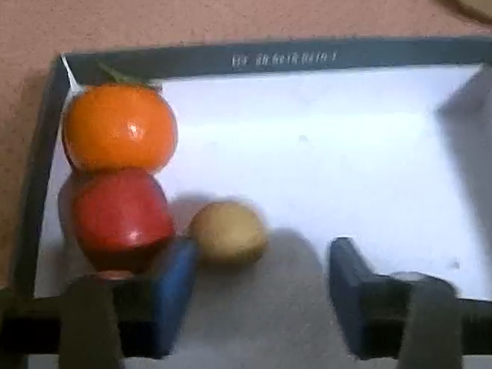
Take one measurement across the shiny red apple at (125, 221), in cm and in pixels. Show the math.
Physical span ≈ 3.0 cm
Edges: (73, 232), (171, 213)
Apparent span = √((171 - 73)² + (232 - 213)²) = 100 px
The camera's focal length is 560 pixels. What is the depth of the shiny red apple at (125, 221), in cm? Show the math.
Distance = focal length × physical span / apparent span = 560 × 3.0 / 100 = 16.8 cm
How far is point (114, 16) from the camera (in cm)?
25.6
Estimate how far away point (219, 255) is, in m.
0.162
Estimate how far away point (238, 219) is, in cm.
16.4
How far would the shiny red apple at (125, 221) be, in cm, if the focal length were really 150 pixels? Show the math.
Distance = focal length × physical span / apparent span = 150 × 3.0 / 100 = 4.5 cm
